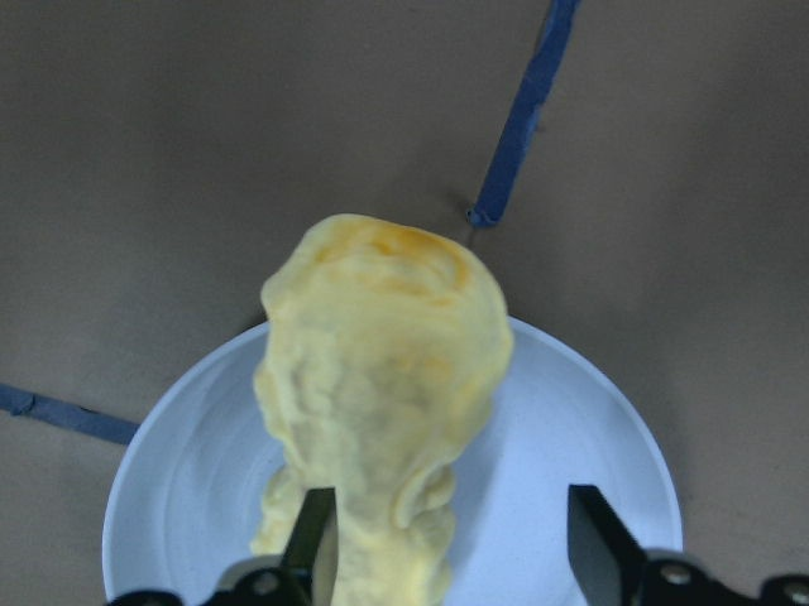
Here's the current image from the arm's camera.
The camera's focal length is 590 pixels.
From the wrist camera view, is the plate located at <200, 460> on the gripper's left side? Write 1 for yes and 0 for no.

1

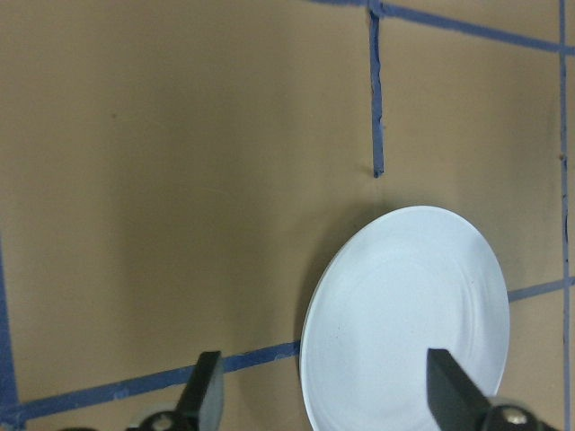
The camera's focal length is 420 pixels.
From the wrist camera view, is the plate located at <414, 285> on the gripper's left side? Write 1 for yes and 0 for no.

0

